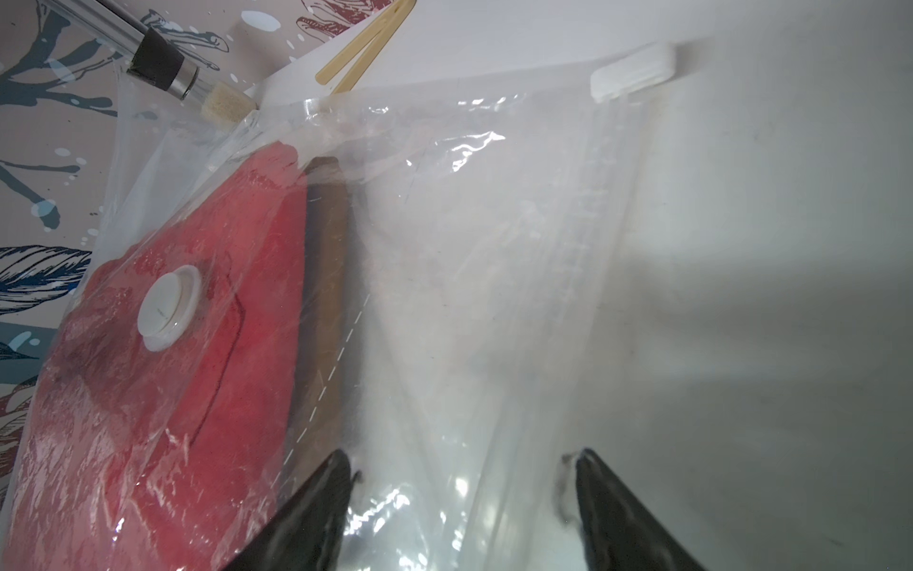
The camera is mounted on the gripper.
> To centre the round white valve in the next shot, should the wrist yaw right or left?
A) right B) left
B)
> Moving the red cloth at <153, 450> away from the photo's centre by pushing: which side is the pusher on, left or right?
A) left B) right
B)
